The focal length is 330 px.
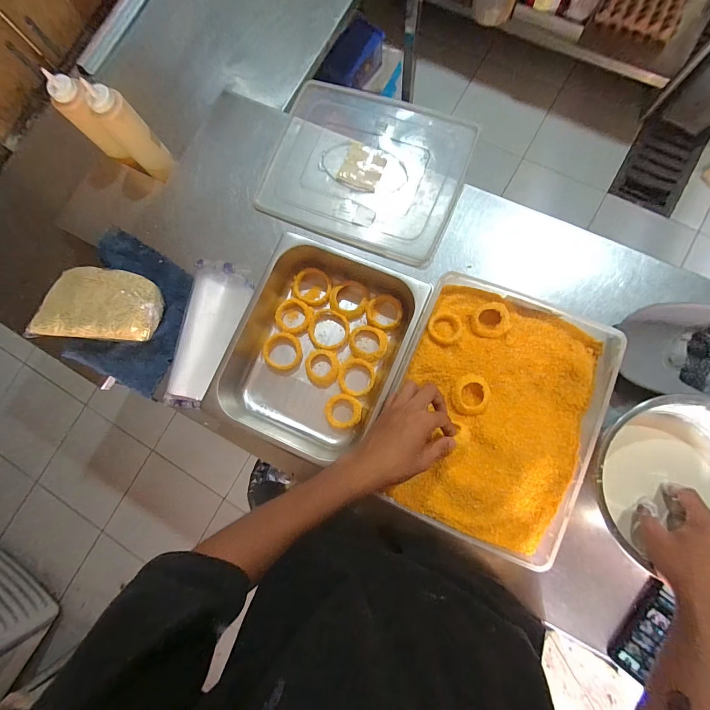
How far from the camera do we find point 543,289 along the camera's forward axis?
568 millimetres

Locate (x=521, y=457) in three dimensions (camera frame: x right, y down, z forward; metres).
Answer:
(0.236, 0.145, 0.465)

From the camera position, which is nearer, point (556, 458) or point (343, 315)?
point (556, 458)

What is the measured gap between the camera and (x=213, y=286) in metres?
0.58

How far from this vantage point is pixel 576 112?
1516mm

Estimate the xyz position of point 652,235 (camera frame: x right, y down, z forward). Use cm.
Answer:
(128.1, -51.3, 141.4)

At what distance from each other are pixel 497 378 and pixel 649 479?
26.0cm

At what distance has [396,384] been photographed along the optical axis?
49.2 cm

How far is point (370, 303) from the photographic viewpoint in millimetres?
563

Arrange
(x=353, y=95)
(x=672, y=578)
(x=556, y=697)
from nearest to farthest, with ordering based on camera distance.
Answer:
1. (x=672, y=578)
2. (x=353, y=95)
3. (x=556, y=697)

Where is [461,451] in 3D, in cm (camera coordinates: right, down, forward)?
(15.8, 14.3, 48.9)

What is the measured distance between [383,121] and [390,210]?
0.629 feet

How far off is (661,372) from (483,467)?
1.058ft

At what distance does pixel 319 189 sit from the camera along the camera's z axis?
61.9 centimetres

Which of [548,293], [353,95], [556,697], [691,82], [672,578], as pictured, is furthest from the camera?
[691,82]

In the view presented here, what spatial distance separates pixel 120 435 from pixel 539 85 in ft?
8.33

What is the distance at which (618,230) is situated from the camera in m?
1.44

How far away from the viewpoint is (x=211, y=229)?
0.64 m

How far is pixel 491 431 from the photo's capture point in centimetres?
48.8

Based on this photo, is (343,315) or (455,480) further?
(343,315)

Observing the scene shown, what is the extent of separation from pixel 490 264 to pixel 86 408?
182.9cm

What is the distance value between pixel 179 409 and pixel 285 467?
21.4 centimetres

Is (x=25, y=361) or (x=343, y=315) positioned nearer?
(x=343, y=315)
